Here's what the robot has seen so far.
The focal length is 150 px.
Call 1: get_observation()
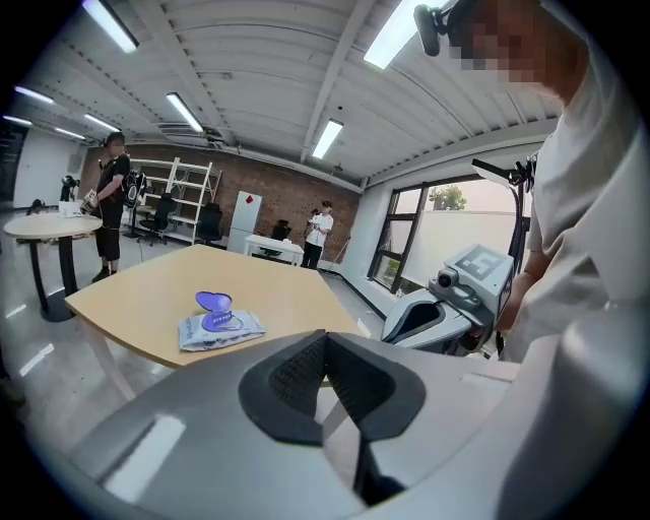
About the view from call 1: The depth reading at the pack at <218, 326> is 1.1 feet.
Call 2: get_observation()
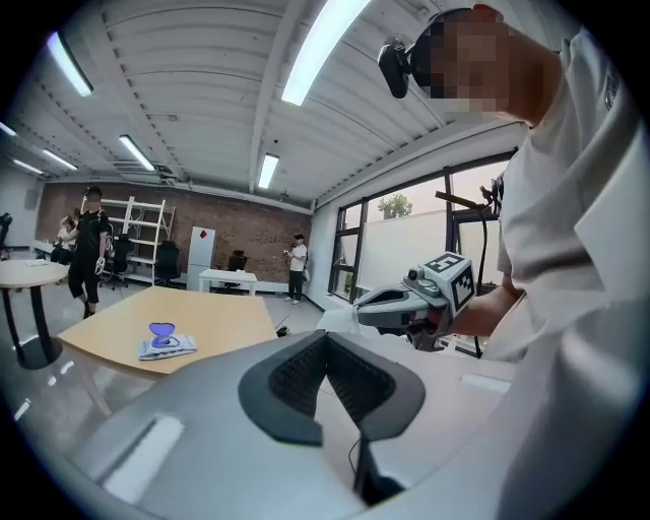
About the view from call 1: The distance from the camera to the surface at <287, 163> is 11.4 feet.
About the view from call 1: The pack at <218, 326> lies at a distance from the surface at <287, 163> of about 13.6 feet.
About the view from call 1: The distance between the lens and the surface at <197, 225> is 9.6 feet.
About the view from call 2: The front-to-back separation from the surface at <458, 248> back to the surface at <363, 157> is 2.6 feet.
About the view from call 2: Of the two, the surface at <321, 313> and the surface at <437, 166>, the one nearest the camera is the surface at <437, 166>.
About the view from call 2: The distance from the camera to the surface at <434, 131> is 4.5 feet.
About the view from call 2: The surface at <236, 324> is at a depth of 2.6 feet.
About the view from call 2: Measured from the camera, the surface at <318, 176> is 10.2 feet away.
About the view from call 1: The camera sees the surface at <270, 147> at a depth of 11.3 feet.
